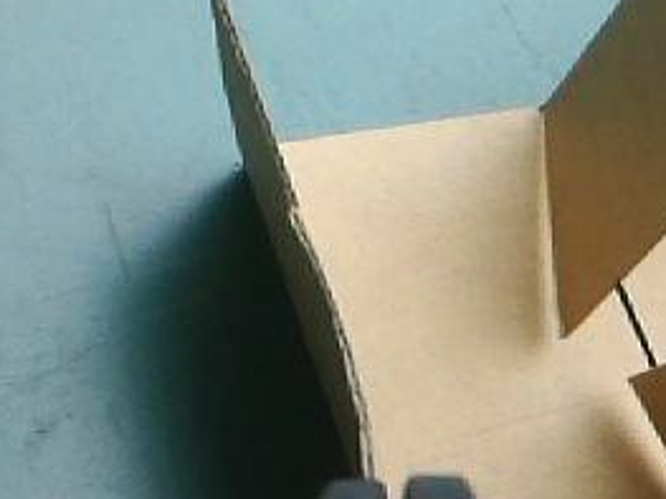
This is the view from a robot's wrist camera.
From the camera, how far is the point at <211, 140>?
1: 36.2 cm 2: 74.1 cm
-> 1
From this vantage point, how far off is the point at <3, 168>?
1: 33.7 cm 2: 19.1 cm 3: 10.9 cm
-> 1
Can you see whether the point at <444, 44> or the point at <219, 419> is farther from the camera?
1: the point at <219, 419> 2: the point at <444, 44>
-> 2
